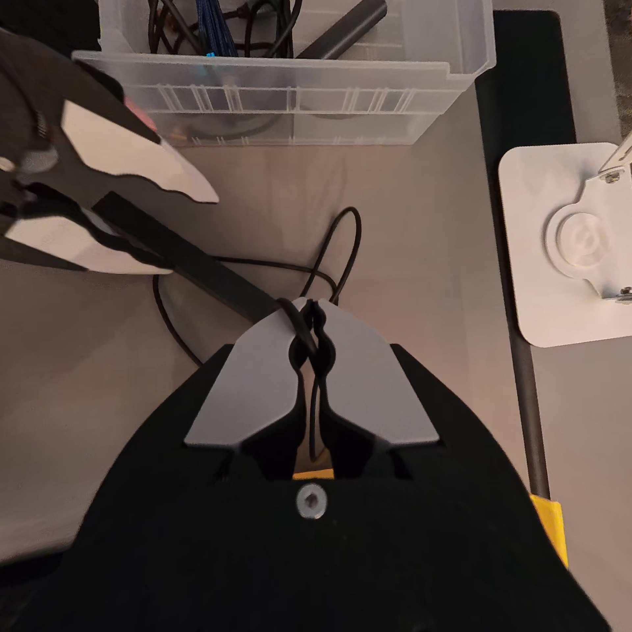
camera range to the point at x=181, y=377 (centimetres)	25.7
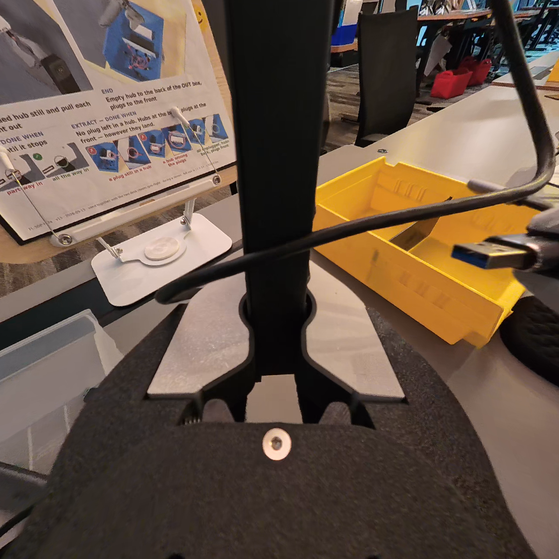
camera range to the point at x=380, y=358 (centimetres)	7.3
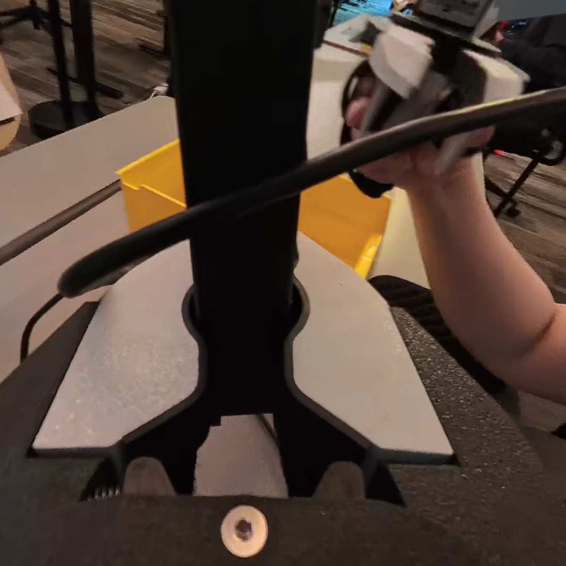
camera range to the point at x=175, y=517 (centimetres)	5.1
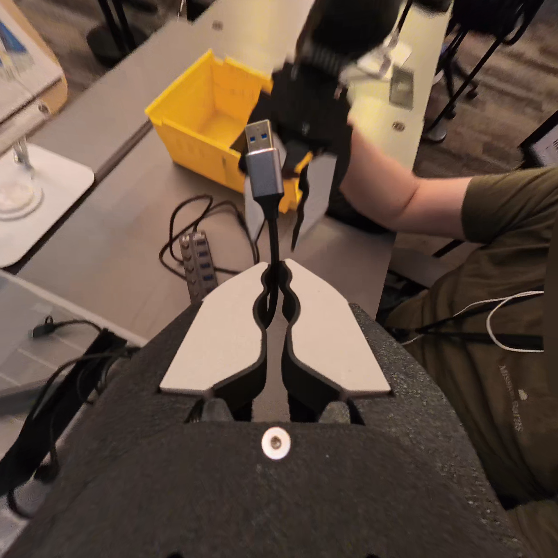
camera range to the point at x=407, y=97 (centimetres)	72.1
